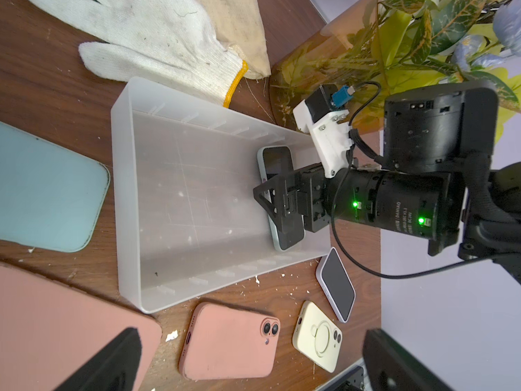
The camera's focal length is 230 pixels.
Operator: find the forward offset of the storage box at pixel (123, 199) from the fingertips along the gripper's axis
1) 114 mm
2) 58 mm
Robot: 1
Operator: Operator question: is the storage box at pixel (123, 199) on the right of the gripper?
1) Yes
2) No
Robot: 2
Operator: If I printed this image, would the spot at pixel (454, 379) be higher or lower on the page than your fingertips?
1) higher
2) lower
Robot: 2
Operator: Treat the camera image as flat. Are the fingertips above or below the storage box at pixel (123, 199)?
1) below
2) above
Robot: 1
